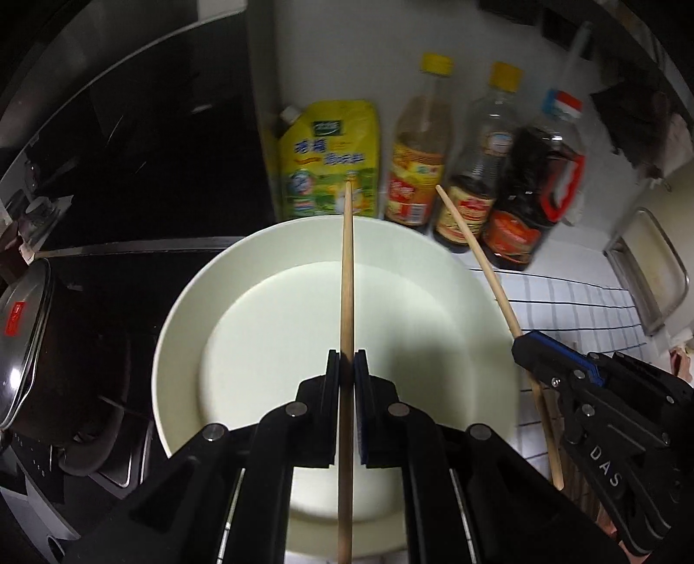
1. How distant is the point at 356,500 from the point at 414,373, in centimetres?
Roughly 12.3 centimetres in a straight line.
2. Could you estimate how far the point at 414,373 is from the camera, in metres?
Around 0.226 metres.
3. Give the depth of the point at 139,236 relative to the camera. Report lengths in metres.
Roughly 0.339 metres.
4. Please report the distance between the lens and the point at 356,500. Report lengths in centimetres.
Its depth is about 16.3 centimetres.
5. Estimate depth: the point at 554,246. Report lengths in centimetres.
It's roughly 37.1 centimetres from the lens.
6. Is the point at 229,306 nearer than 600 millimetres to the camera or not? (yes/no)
Yes
